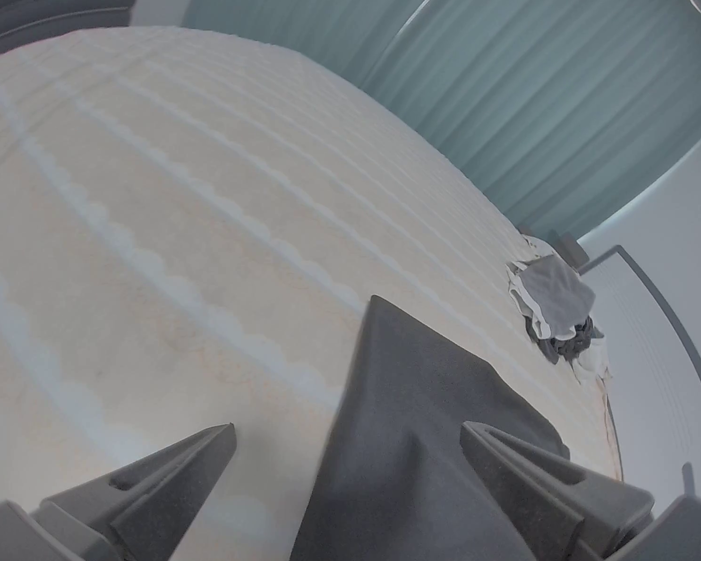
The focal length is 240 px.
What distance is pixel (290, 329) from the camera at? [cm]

About 14 cm

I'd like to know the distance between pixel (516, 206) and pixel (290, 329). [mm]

About 1785 mm

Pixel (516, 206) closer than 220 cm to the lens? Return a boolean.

True

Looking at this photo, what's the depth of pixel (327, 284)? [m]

About 0.18 m

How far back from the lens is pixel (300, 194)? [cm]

About 23 cm

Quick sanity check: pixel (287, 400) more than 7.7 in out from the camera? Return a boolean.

False

